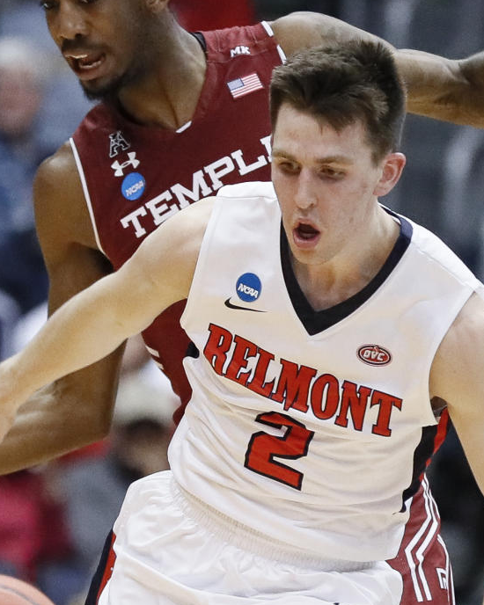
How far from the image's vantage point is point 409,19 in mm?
21151

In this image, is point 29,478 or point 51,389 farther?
point 29,478

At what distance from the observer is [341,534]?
8.15m

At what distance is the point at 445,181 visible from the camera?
20.0 m

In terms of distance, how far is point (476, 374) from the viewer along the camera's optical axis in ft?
25.0

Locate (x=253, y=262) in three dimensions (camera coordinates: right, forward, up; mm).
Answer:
(23, 7971, 85)

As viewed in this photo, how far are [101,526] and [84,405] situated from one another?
5862mm

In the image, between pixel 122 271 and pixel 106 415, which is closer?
pixel 122 271

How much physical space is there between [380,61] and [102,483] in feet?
25.9

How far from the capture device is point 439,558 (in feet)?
31.0

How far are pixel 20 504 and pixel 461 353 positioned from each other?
7.87 m

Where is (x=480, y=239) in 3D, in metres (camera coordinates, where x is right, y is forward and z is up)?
(1.15, 18.27, 0.30)

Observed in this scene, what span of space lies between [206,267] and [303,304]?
0.23m

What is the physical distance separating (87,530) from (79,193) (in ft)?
20.2

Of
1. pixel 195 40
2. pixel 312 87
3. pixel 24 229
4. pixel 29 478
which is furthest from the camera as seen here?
pixel 24 229

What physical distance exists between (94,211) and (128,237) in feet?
0.41

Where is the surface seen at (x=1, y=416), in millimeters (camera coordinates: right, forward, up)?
(-542, 8475, -257)

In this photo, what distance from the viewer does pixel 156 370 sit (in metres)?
16.3

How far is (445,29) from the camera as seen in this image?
72.0ft

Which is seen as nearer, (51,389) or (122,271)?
(122,271)

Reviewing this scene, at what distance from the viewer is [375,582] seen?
27.0 feet

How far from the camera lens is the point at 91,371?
377 inches

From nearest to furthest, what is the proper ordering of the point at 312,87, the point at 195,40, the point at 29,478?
the point at 312,87 → the point at 195,40 → the point at 29,478
